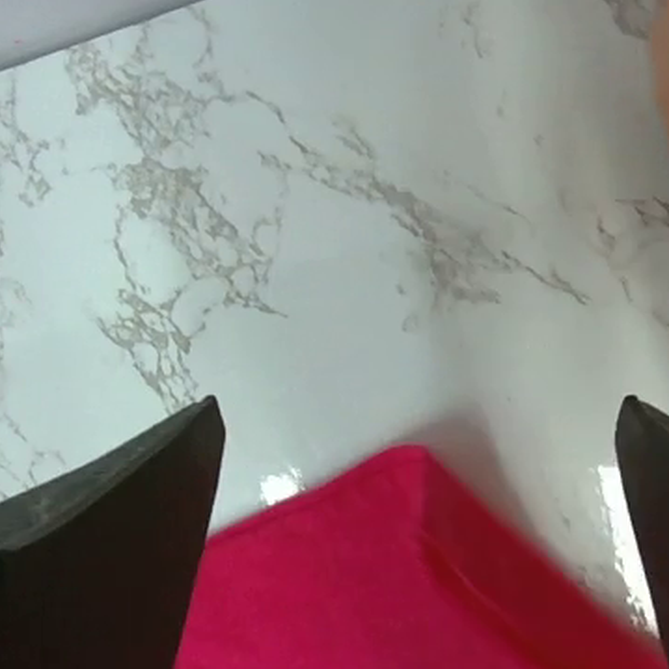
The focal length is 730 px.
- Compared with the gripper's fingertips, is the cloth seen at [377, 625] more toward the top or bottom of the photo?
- bottom
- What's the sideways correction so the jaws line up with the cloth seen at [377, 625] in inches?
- left by 0.6 inches
